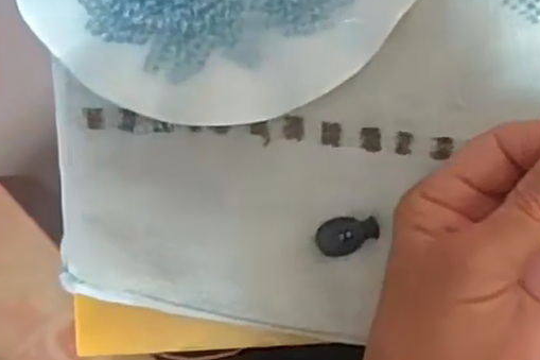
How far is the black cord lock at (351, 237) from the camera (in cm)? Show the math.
Edges: (315, 245), (379, 224)
Real span ~ 3.0 cm
Apparent span = sqrt((379 - 315)**2 + (245 - 224)**2) = 67 px
Focal length ~ 720 px
Distance from the camera = focal length * real span / apparent span = 720 * 3.0 / 67 = 32.2 cm
